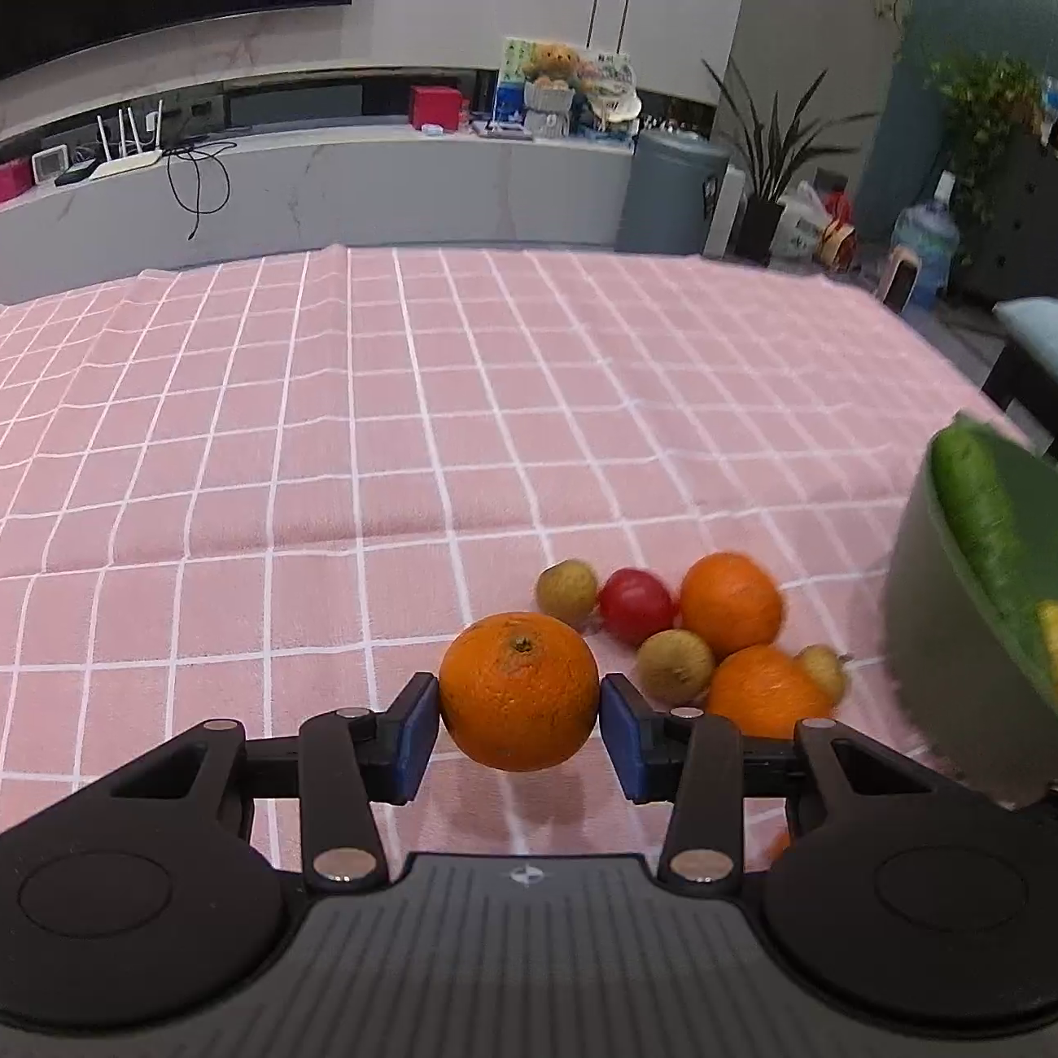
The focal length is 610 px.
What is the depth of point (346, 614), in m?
0.225
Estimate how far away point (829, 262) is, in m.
1.861
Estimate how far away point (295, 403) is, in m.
0.310
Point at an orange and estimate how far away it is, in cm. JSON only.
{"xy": [518, 691], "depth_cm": 13.5}
